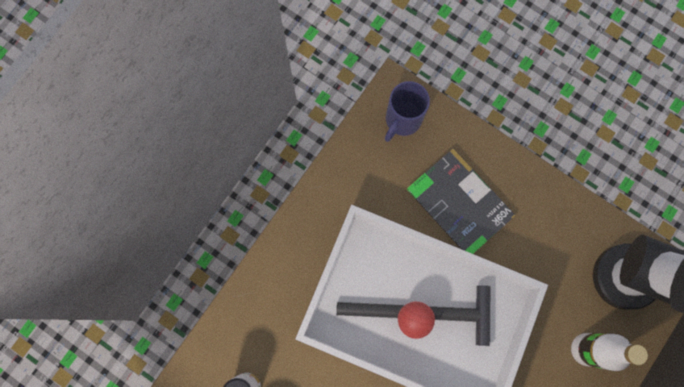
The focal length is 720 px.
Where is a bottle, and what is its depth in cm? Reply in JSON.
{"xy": [606, 351], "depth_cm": 119.0}
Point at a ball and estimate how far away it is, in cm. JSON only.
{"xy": [416, 320], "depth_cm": 126.5}
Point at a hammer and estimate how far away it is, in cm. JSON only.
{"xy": [439, 313], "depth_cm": 133.0}
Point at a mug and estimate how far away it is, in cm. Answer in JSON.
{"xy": [406, 106], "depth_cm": 142.5}
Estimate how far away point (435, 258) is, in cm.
137.3
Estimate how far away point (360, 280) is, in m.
1.365
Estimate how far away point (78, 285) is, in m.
1.568
